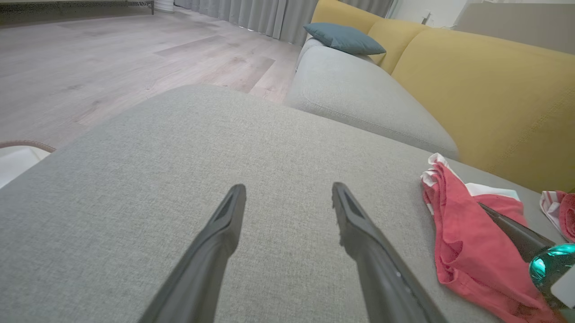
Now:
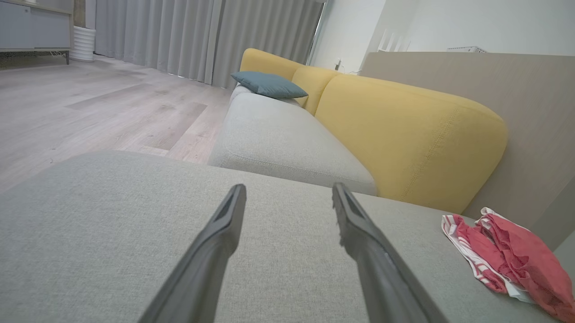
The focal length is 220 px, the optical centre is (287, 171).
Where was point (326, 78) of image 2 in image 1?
[410, 33]
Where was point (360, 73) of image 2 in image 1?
[455, 28]
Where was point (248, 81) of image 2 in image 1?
[322, 34]
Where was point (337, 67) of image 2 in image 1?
[424, 21]
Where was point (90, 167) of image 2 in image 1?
[198, 93]
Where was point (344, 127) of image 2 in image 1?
[427, 89]
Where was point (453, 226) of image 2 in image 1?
[555, 204]
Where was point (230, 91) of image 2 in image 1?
[299, 46]
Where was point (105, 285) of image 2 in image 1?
[229, 181]
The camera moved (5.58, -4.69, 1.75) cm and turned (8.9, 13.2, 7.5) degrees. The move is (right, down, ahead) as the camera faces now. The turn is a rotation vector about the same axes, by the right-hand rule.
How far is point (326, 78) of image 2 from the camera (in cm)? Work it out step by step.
In image 1: (410, 33)
Lens distortion: small
Without the rotation = (410, 33) rotated by (-8.9, -13.2, -7.5) degrees = (330, 76)
Parallax in x = 330 − 326 = 4 px, too small to triangulate
Depth ≈ 166.7 cm
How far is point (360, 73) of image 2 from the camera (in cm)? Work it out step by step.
In image 1: (455, 28)
Lens distortion: too large to triangulate
Depth ≈ 180.8 cm
